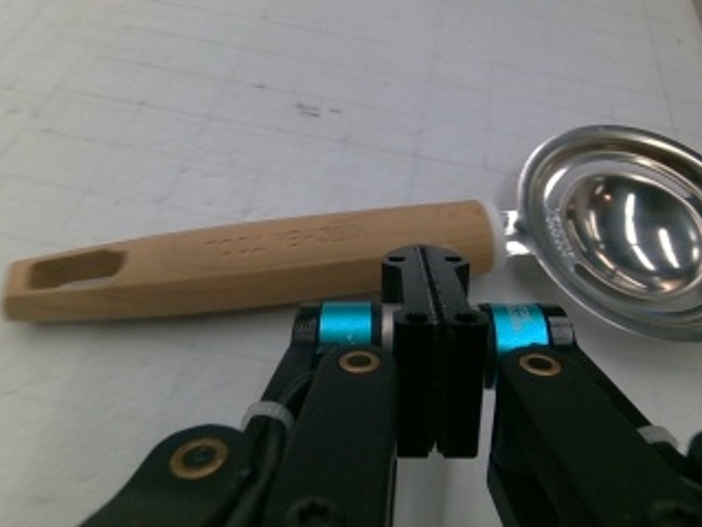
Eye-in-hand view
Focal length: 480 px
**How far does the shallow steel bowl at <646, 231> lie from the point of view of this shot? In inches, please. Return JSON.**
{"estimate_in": 6}

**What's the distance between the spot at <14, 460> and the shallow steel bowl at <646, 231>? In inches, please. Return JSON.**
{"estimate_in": 7}

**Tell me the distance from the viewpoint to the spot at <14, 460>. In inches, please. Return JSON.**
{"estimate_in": 4}

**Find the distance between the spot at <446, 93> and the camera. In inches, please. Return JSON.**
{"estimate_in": 7}

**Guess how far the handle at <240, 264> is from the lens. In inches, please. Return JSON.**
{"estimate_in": 5}

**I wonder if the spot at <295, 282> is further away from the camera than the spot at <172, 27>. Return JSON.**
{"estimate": false}

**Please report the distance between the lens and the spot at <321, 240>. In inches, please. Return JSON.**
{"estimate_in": 5}

